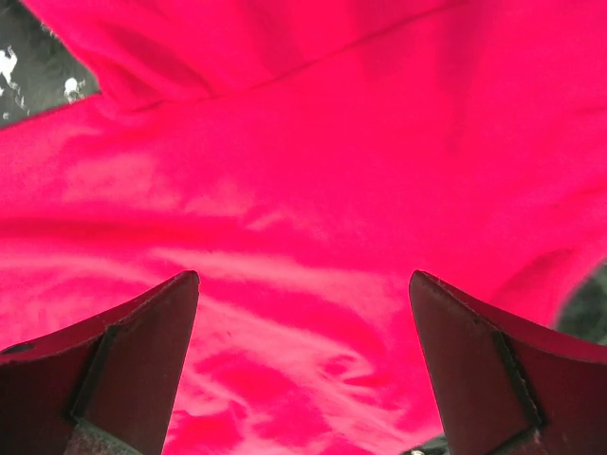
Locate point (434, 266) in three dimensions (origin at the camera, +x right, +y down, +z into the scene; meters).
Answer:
(0.075, 0.021, 0.219)

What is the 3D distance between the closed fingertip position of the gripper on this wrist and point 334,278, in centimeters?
8.2

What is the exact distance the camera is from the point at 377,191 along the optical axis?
0.634 ft

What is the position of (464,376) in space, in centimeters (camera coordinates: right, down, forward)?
(4.3, 4.0, 10.0)

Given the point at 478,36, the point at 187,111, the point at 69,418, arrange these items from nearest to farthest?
the point at 69,418 → the point at 478,36 → the point at 187,111

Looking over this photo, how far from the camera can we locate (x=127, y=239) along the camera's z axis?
21.9cm

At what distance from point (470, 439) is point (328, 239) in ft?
0.424

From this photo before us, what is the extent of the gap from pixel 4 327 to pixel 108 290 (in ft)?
0.357

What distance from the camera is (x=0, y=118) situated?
0.180 m

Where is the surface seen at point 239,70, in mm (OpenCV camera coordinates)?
(-29, -69, 159)

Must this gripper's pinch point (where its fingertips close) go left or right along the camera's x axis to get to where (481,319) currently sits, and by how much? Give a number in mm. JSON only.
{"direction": "right", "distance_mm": 46}

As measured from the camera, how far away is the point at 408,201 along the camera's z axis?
0.640 feet

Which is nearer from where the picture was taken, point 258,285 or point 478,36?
point 478,36

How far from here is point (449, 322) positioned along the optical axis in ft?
0.362

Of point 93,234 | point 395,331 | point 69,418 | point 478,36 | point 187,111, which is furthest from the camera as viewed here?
point 395,331

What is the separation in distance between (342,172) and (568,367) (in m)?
0.140

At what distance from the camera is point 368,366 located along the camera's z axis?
27.4 centimetres

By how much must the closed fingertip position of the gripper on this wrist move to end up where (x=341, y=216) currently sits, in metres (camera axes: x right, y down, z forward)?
(0.021, -0.028, 0.054)

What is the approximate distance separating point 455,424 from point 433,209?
116 mm

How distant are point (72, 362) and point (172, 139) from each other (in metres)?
0.130

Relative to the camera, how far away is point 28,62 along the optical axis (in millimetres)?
164

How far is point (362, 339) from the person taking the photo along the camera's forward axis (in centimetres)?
26.2

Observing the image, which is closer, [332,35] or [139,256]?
[332,35]

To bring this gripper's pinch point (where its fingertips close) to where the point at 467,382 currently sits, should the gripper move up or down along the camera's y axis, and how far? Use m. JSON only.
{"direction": "down", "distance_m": 0.021}

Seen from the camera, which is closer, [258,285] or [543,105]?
[543,105]

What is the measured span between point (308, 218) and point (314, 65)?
3.10 inches

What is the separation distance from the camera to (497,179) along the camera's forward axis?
0.185m
